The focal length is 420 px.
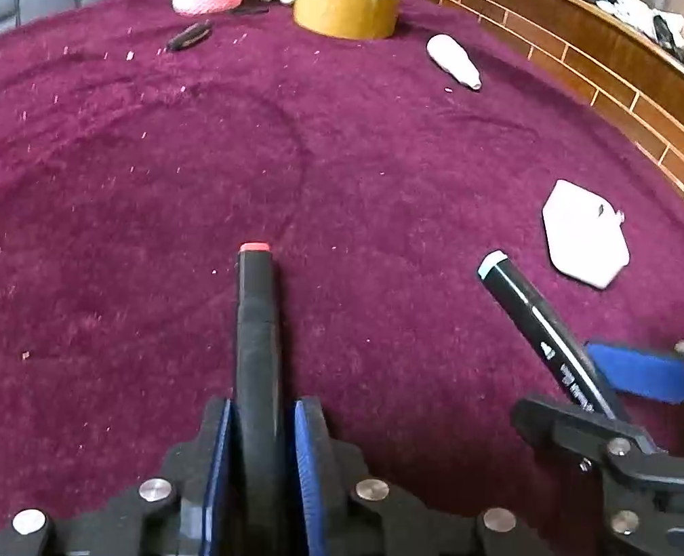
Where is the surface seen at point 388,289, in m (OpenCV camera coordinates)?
(0.019, 0.005, 0.167)

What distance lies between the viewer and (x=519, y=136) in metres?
0.278

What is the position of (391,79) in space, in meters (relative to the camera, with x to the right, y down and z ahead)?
(0.044, -0.155, 0.301)

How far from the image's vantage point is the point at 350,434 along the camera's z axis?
0.128 m

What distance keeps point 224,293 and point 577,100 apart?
1.284ft

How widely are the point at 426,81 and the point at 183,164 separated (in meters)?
0.215

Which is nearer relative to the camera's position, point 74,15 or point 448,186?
point 448,186

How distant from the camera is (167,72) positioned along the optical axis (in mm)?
267

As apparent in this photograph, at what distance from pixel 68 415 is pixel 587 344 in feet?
0.698

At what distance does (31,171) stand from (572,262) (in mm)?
290

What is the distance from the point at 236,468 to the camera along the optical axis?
10.1 centimetres

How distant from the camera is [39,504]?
0.090 meters

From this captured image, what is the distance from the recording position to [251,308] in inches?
5.22

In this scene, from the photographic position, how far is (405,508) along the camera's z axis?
2.84 inches

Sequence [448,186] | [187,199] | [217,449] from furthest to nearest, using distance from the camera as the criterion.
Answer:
[448,186], [187,199], [217,449]

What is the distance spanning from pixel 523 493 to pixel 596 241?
12.1cm

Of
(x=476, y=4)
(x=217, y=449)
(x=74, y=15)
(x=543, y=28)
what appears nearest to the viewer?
(x=217, y=449)

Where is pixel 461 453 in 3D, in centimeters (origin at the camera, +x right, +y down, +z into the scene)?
(4.3, 5.8, 12.9)

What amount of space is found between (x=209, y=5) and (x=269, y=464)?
445mm

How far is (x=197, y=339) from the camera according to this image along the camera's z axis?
13.9 centimetres

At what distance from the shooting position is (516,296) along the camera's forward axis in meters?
0.162

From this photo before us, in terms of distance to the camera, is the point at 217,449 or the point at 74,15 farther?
the point at 74,15

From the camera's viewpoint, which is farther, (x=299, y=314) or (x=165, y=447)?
(x=299, y=314)
